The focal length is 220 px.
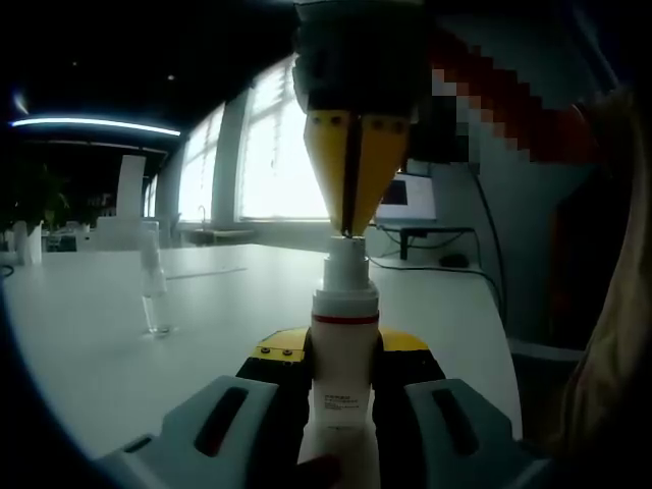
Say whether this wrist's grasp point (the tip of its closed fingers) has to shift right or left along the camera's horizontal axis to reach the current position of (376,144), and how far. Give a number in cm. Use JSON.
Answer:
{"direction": "right", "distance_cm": 2.3}

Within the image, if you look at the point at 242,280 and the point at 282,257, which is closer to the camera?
the point at 242,280

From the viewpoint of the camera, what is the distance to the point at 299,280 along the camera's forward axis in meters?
0.454

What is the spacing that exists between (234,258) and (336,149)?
734mm

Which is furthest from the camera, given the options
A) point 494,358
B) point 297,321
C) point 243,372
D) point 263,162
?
point 263,162

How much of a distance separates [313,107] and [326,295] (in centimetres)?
8.8

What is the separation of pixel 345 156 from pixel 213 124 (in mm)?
3656

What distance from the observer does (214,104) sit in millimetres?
2788

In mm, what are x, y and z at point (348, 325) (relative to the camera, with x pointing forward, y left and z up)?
(81, -7, -35)

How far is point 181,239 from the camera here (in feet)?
7.033

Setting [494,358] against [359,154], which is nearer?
[359,154]

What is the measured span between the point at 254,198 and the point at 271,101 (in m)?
1.090

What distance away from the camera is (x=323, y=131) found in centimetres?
9.2

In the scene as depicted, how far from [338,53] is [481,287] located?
445 mm

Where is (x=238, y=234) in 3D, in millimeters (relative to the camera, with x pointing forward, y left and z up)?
(1755, 807, 19)

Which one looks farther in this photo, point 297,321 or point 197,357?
point 297,321

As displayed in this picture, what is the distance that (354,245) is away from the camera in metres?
0.087

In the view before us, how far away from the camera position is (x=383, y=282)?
440 mm

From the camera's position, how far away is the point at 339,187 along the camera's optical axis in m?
0.093

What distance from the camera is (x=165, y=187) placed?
3853 mm

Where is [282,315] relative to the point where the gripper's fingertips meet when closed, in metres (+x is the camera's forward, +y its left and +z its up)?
(0.141, 0.062, -0.052)

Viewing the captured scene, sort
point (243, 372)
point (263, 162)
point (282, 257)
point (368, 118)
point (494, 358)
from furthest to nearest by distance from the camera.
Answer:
point (263, 162) → point (282, 257) → point (494, 358) → point (368, 118) → point (243, 372)

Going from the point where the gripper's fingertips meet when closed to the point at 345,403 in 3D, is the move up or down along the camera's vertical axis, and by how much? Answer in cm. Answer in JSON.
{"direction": "down", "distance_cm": 3.4}

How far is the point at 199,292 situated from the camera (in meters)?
0.318

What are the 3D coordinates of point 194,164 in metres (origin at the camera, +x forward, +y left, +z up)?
(3.010, 2.367, 1.244)

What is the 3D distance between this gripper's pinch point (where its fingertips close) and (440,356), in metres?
0.120

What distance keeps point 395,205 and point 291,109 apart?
1499 millimetres
